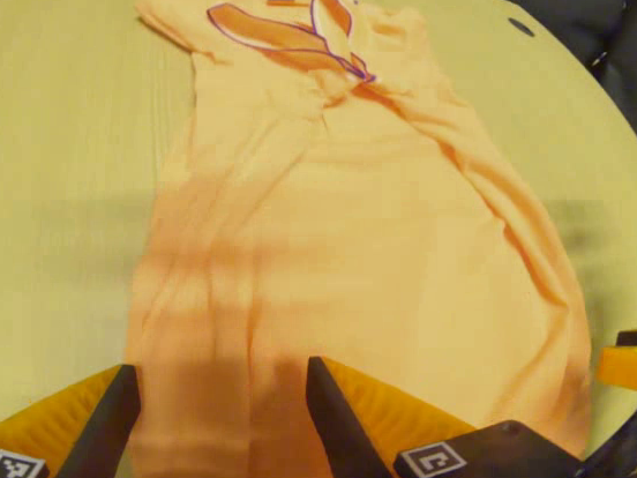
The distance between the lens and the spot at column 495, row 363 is 20 cm.
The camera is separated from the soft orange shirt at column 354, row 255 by 20 cm.
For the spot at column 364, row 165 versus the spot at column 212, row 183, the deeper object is the spot at column 364, row 165.
